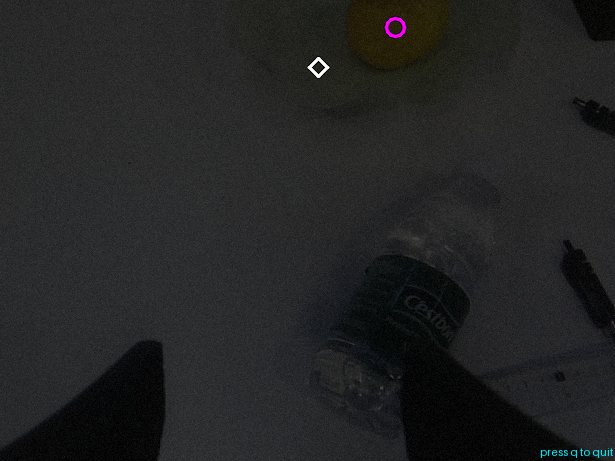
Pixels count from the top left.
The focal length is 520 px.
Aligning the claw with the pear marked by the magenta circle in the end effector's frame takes 8cm right and 8cm up.
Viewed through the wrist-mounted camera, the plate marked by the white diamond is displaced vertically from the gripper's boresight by 5cm up.
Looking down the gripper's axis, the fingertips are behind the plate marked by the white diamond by 34cm.
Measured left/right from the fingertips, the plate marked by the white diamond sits 3cm right.
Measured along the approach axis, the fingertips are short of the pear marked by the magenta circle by 30cm.
